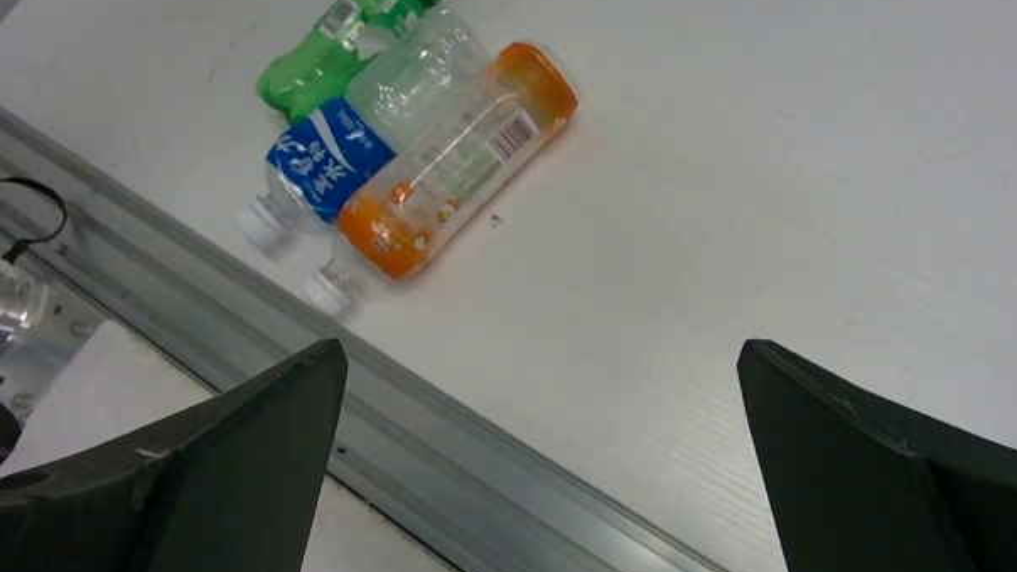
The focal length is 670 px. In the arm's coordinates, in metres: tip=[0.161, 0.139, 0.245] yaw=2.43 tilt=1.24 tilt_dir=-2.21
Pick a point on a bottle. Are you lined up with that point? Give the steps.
Bottle: at (365, 21)
Going straight down, the gripper lands at: (630, 455)
Offset right in the image ≈ -0.167 m
Offset up in the image ≈ 0.293 m
Image right, in the arm's axes = (cos(yaw), sin(yaw)) = (cos(2.43), sin(2.43)) = (-0.757, 0.653)
Image up, in the arm's axes = (-sin(yaw), cos(yaw)) = (-0.653, -0.757)
Move = offset right × image right + offset up × image up = -0.167 × (-0.757, 0.653) + 0.293 × (-0.653, -0.757) = (-0.065, -0.331) m
Goal = tip + move = (0.161, 0.139) + (-0.065, -0.331) = (0.096, -0.192) m
Distance to move = √((-0.065)² + (-0.331)²) = 0.337 m
Lined up (within 0.02 m)? 0.337 ≥ 0.02, so no
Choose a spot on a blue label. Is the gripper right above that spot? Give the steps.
Blue label: at (331, 152)
Going straight down, the gripper lands at: (630, 455)
Offset right in the image ≈ -0.182 m
Offset up in the image ≈ 0.189 m
Image right, in the arm's axes = (cos(yaw), sin(yaw)) = (cos(2.43), sin(2.43)) = (-0.757, 0.653)
Image up, in the arm's axes = (-sin(yaw), cos(yaw)) = (-0.653, -0.757)
Move = offset right × image right + offset up × image up = -0.182 × (-0.757, 0.653) + 0.189 × (-0.653, -0.757) = (0.014, -0.262) m
Goal = tip + move = (0.161, 0.139) + (0.014, -0.262) = (0.175, -0.123) m
Distance to move = √(0.014² + (-0.262)²) = 0.262 m
Lined up (within 0.02 m)? 0.262 ≥ 0.02, so no
